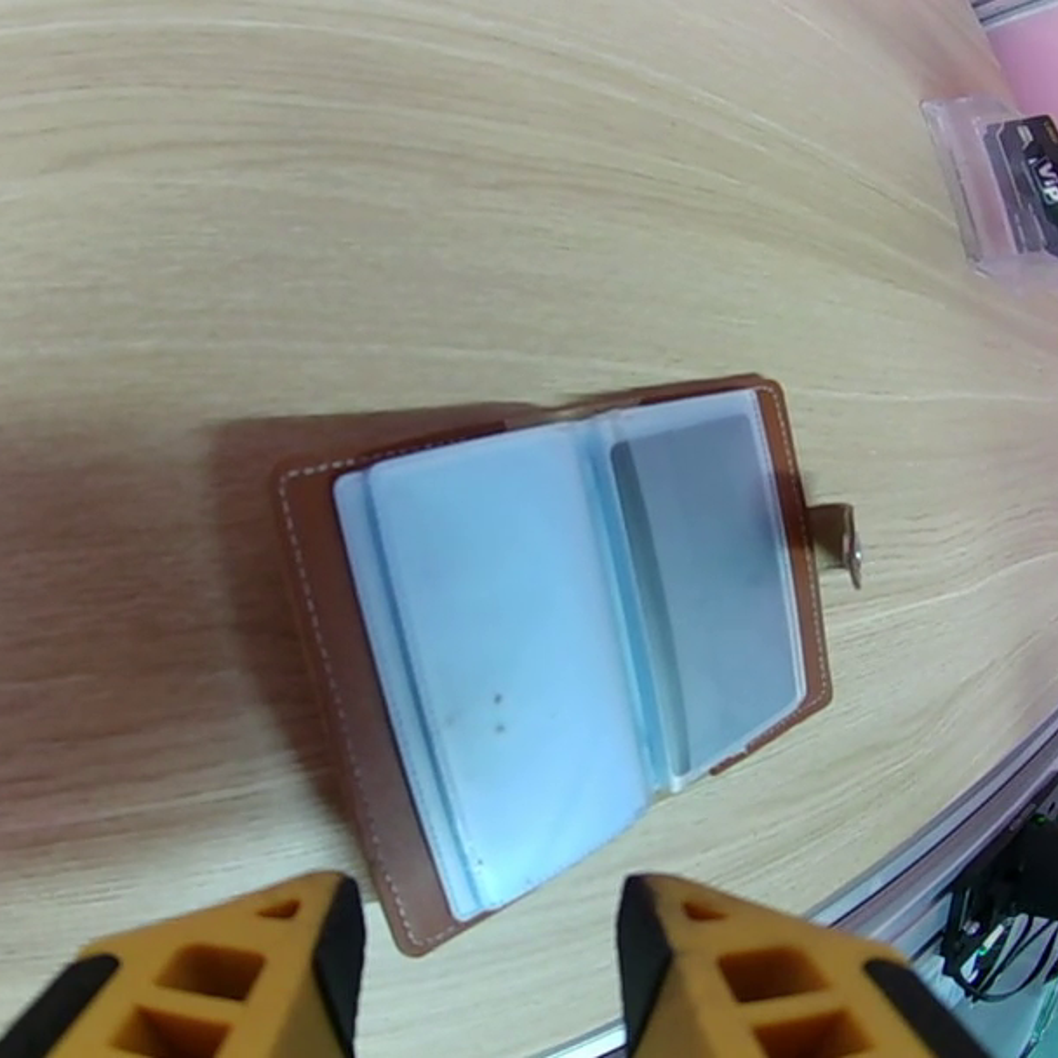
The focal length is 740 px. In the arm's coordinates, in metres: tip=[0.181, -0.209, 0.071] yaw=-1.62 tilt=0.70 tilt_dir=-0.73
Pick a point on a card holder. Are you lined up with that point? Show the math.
Card holder: pixel (536, 651)
Going straight down, the gripper lands at: (369, 802)
Offset right in the image ≈ 0.038 m
Offset up in the image ≈ 0.029 m
Image right, in the arm's axes = (cos(yaw), sin(yaw)) = (cos(-1.62), sin(-1.62)) = (-0.049, -0.999)
Image up, in the arm's axes = (-sin(yaw), cos(yaw)) = (0.999, -0.049)
Move = offset right * image right + offset up * image up = 0.038 * (-0.049, -0.999) + 0.029 * (0.999, -0.049) = (0.027, -0.039) m
Target = tip + move = (0.181, -0.209) + (0.027, -0.039) = (0.208, -0.248) m
Distance to move = sqrt(0.027^2 + (-0.039)^2) = 0.047 m
Lined up (within 0.02 m)? 0.047 >= 0.02, so no
